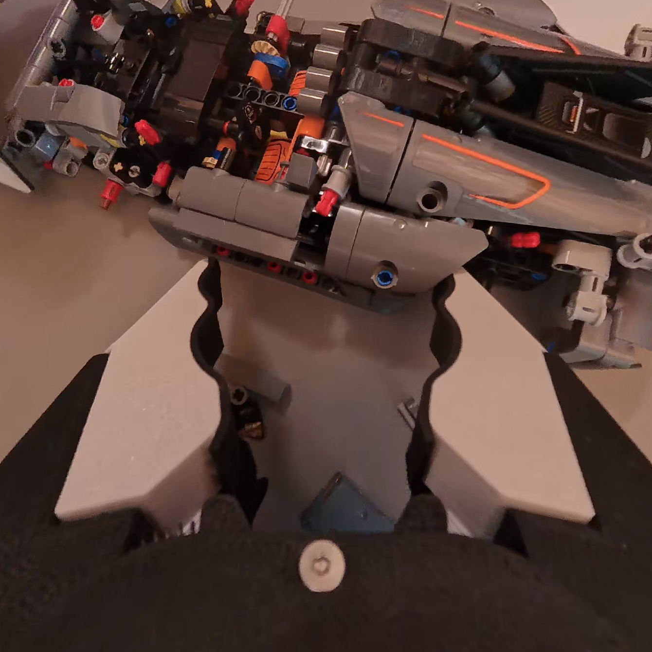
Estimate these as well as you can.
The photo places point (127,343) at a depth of 3.6 in.
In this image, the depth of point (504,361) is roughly 3.4 in.
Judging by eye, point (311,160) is 4.7 in from the camera.
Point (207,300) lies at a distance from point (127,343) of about 0.9 in.
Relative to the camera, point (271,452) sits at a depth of 6.4 in.
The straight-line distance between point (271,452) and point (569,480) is 4.6 in.
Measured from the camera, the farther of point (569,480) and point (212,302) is point (212,302).
